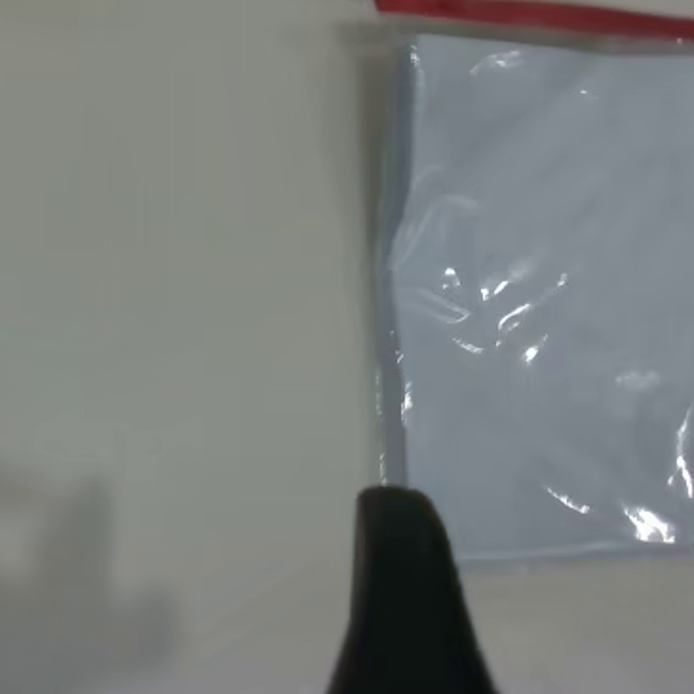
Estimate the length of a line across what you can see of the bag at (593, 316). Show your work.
True size ≈ 23.0 cm
Edges: (593, 8), (593, 550)
Apparent size = 550 - 8 = 542 px
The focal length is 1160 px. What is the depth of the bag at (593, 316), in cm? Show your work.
Distance = focal length * true size / apparent size = 1160 * 23.0 / 542 = 49.2 cm
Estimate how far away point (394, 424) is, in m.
0.466
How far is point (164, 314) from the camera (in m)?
0.451
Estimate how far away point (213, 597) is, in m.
0.436
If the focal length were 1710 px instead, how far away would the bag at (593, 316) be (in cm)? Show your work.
Distance = focal length * true size / apparent size = 1710 * 23.0 / 542 = 72.6 cm
